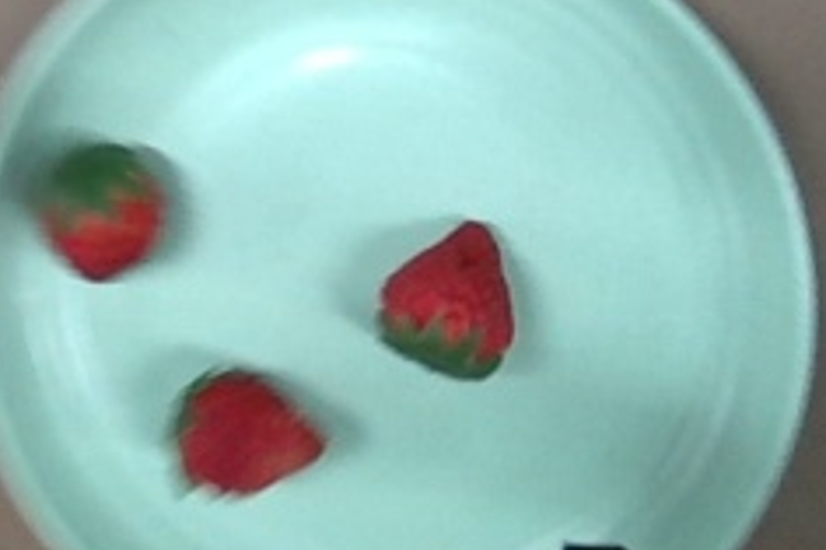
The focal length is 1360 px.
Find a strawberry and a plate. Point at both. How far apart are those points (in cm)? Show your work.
Strawberry: at (449, 310), depth ≈ 31.2 cm
Plate: at (362, 64), depth ≈ 33.3 cm
Gap in the image plane ≈ 6.0 cm
Depth gap = 33.3 - 31.2 = 2.1 cm
Total distance = √(gap in the image plane² + depth gap²) = √(6.0² + 2.1²) = 6.4 cm
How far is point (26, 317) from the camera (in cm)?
34.3
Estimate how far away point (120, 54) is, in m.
0.333
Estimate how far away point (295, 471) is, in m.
0.340
